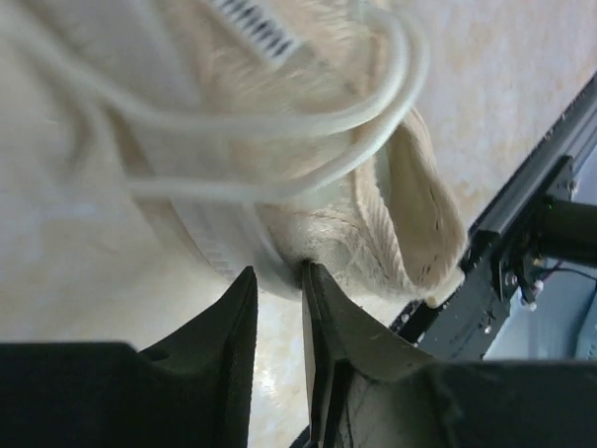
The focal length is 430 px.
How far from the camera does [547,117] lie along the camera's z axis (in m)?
0.44

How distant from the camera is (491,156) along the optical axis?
36.2cm

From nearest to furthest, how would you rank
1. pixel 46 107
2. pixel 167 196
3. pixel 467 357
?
1. pixel 46 107
2. pixel 167 196
3. pixel 467 357

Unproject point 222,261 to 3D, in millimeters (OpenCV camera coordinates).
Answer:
(-31, 15, 172)

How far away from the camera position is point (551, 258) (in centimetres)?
45.3

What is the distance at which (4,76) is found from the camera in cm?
11.3

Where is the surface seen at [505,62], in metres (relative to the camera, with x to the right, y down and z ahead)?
(0.165, -0.129, 0.342)

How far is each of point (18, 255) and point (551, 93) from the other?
0.48 metres

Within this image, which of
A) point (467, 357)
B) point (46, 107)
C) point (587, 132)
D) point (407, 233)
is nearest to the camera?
point (46, 107)

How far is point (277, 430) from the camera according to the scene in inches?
9.23

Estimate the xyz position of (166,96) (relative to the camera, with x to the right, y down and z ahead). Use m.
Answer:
(-0.044, -0.043, 0.140)

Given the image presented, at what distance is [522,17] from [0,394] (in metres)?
0.42

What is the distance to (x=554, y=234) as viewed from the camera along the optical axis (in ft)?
1.42

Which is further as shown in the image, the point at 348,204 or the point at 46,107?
the point at 348,204

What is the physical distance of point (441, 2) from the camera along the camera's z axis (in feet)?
0.85

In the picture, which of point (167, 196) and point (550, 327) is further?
point (550, 327)

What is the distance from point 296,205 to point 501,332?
1.306 feet

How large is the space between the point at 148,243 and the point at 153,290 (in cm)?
1.9

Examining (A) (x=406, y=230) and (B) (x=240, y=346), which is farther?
(A) (x=406, y=230)

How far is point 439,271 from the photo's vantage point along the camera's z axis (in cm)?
17.5

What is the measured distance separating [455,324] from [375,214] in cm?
24.6

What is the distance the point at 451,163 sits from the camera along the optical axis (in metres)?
0.31

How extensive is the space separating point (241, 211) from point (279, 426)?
14.5cm
